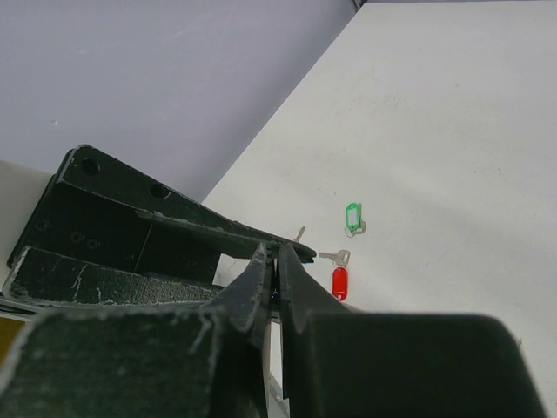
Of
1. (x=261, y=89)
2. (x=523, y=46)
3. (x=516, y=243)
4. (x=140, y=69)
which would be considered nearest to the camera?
(x=516, y=243)

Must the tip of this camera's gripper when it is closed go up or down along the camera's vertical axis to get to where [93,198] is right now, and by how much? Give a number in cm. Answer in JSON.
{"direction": "up", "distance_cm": 2.4}

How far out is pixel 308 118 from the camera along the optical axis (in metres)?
0.704

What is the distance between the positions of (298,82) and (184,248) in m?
0.760

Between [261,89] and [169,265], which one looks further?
[261,89]

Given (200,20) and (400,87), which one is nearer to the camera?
(400,87)

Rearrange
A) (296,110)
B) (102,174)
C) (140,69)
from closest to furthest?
(102,174)
(140,69)
(296,110)

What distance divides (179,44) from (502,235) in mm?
639

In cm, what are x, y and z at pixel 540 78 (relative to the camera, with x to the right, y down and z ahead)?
(36.0, -18.4, 46.4)

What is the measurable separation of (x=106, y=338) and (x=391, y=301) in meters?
0.447

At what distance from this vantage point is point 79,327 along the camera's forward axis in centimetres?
3.3

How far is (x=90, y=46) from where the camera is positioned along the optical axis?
58.2 centimetres

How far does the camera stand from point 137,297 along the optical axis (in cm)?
14.8

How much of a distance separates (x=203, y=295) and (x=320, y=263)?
38.5cm

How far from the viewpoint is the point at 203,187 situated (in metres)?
0.833

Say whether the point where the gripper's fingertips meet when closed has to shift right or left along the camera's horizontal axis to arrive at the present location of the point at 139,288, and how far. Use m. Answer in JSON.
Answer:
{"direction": "left", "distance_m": 0.061}

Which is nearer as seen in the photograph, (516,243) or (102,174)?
(102,174)

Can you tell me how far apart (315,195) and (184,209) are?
44.5cm

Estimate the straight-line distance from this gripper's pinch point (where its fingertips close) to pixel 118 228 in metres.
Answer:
0.080

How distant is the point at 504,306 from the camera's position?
14.40 inches

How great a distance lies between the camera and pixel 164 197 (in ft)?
0.542

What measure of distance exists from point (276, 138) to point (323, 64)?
0.206 metres

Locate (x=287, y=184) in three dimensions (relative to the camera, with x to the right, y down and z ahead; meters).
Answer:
(0.015, -0.052, 0.647)

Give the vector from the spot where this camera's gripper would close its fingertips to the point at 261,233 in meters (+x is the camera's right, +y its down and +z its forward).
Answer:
(-0.007, -0.007, 0.010)

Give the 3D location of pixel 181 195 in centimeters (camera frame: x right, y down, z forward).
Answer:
(-4.8, -0.8, 16.6)

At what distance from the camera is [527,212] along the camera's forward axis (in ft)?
1.297

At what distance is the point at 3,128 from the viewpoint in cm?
56.4
